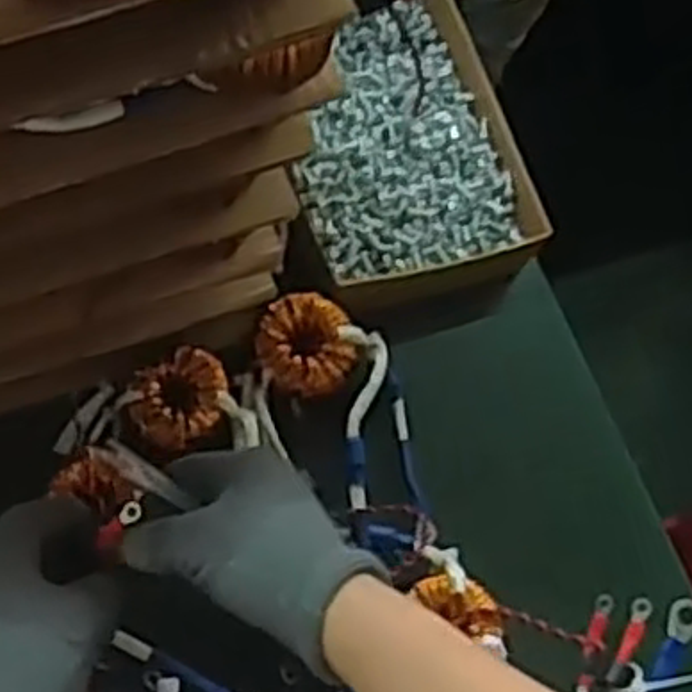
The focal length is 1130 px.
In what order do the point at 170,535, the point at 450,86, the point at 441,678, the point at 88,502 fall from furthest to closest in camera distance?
the point at 450,86, the point at 88,502, the point at 170,535, the point at 441,678

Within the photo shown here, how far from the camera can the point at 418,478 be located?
2.146 ft

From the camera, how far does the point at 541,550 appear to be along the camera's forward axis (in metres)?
0.651

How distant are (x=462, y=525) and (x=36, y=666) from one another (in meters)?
0.277

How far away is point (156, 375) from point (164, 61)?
253mm

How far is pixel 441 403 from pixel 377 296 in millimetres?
72

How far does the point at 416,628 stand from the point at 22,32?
26.3 cm

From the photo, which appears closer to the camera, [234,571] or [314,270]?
[234,571]

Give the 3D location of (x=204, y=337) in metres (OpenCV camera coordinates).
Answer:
(-0.082, -0.004, 0.645)

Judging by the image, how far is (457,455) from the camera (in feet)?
2.177

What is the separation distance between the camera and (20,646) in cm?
45.1

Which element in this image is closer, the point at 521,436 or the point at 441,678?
the point at 441,678

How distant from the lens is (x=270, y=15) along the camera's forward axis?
418 millimetres

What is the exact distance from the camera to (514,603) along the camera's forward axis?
630mm

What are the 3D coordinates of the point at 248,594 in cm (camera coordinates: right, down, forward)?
(-4.1, 10.3, 46.6)

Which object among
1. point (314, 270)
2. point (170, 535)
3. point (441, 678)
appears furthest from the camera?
point (314, 270)

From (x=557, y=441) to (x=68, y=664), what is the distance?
1.098ft

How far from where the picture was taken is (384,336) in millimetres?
662

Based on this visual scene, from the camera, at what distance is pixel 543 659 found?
61.1 centimetres

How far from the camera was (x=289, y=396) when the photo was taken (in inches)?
25.33

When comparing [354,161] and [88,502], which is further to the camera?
[354,161]

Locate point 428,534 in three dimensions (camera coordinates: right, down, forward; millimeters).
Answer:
(44, 104, 635)

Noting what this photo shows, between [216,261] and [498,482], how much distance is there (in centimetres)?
21.1
